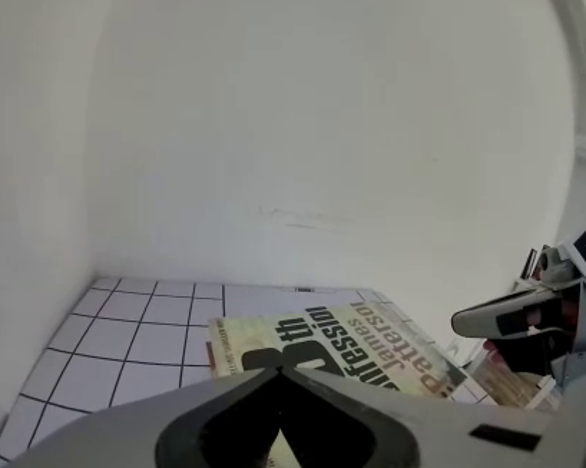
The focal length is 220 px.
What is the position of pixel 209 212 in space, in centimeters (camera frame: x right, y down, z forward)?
(-13.3, -3.7, 33.5)

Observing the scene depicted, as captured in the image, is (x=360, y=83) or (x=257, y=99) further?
(x=360, y=83)

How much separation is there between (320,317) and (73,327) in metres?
0.316

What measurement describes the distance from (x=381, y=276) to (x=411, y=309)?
21.3 centimetres

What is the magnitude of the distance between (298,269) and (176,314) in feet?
0.784

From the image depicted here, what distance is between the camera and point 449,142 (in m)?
0.455

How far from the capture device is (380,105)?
1.226ft

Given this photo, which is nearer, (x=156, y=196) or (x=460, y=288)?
(x=156, y=196)

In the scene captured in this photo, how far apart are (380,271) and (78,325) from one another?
0.578 m

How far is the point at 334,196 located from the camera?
40.1cm

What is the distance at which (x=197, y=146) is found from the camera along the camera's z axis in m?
0.300

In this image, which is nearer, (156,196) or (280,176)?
(156,196)

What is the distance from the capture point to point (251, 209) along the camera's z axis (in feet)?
1.173

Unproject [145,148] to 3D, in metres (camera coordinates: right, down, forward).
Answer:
(-0.212, -0.134, 0.272)

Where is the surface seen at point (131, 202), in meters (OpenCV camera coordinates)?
(-0.248, -0.056, 0.285)

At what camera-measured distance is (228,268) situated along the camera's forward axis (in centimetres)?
37.1

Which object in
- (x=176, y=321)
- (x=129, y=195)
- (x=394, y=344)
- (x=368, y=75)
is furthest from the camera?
(x=368, y=75)

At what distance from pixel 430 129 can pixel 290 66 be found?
1.070 feet

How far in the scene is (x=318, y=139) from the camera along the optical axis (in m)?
0.358

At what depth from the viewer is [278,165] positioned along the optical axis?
35.1 cm

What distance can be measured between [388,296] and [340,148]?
1.287ft

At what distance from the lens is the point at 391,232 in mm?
474

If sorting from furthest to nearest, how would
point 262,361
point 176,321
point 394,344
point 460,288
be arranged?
point 460,288
point 176,321
point 394,344
point 262,361
